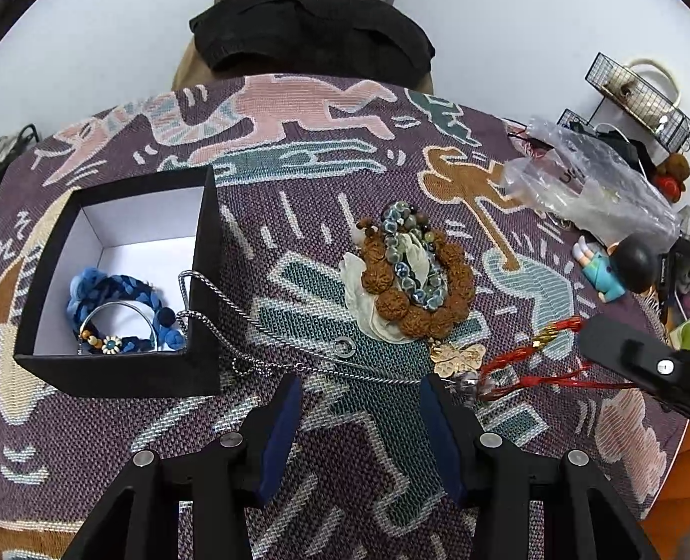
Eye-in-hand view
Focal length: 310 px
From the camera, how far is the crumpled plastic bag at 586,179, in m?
0.266 m
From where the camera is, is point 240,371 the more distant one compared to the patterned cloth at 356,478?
yes
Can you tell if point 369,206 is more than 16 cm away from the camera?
yes
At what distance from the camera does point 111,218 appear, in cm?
16.2 cm
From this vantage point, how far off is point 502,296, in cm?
22.2 cm
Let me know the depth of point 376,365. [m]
0.172 m
